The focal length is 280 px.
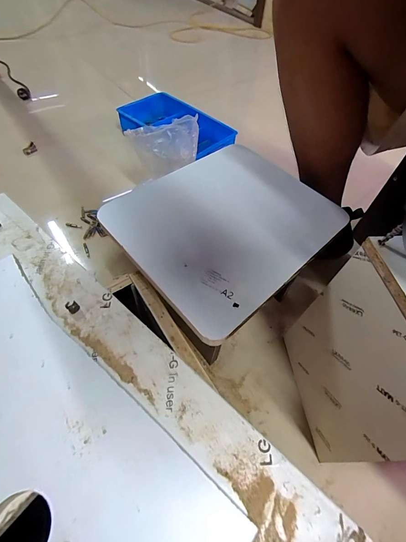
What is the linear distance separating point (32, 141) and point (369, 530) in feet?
3.633

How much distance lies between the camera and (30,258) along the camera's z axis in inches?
15.10

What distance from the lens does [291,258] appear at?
373mm

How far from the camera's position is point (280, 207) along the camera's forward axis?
427mm

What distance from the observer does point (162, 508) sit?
25.3cm

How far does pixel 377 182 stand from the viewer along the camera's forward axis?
78.5 centimetres

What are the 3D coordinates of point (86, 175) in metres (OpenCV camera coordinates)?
(-0.322, -0.276, 0.772)

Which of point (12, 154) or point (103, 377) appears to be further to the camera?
point (12, 154)

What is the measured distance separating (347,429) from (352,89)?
1.460 feet

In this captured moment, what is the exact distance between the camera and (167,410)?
304 mm

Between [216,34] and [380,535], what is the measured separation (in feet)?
6.605

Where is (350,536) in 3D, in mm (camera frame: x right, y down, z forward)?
(127, 219, 259)

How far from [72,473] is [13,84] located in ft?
4.013

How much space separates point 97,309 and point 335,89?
1.336 ft

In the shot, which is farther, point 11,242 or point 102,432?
point 11,242

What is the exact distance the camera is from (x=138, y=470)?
0.264m

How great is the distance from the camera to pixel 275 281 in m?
0.352

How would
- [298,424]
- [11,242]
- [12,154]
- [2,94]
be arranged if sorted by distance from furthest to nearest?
[2,94] > [12,154] > [298,424] > [11,242]

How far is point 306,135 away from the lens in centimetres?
39.2

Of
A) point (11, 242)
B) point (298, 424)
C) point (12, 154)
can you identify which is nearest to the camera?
point (11, 242)

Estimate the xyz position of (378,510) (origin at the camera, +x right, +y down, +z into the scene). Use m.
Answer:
(0.257, 0.338, 0.436)

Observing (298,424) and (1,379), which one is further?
(298,424)

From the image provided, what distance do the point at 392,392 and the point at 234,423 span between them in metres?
0.170
